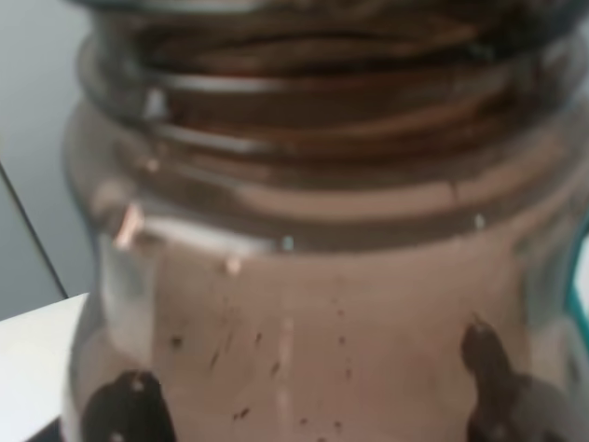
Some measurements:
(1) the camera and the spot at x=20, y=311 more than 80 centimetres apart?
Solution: No.
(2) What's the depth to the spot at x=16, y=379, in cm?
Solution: 28.0 centimetres.
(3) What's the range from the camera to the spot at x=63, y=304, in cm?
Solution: 31.9 centimetres.
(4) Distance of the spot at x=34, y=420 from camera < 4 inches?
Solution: No.
